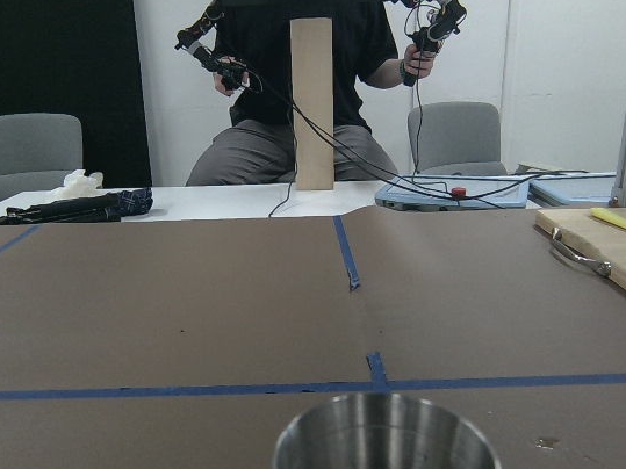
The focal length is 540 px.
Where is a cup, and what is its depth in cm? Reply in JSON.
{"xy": [364, 452], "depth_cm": 14.2}
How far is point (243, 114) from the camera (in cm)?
171.3
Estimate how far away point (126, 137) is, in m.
2.43
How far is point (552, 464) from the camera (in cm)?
27.3
